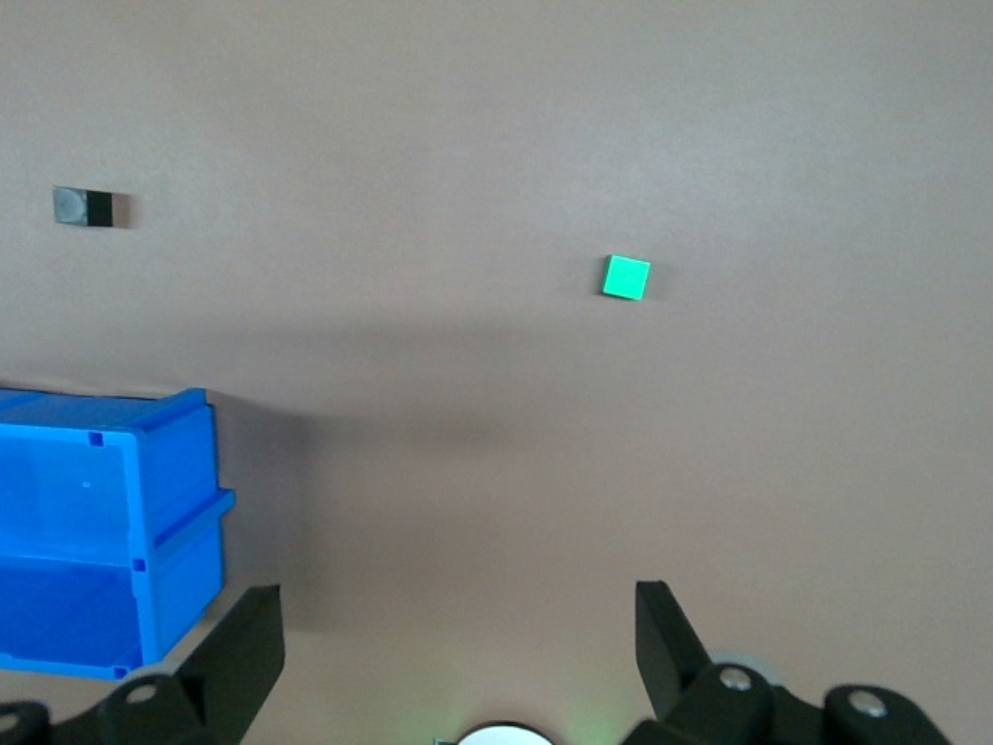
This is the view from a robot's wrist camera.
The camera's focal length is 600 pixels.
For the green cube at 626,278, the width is 0.038 m.
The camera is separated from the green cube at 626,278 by 0.552 m.
